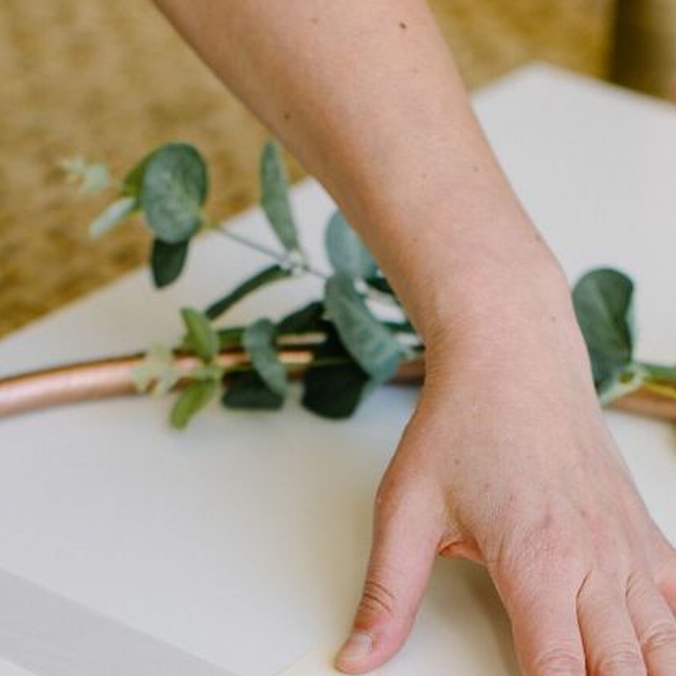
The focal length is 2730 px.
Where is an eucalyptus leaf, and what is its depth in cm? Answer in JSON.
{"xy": [605, 321], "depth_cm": 99.7}
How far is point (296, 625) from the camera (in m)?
0.90
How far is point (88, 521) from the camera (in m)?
0.96
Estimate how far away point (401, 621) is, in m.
0.88
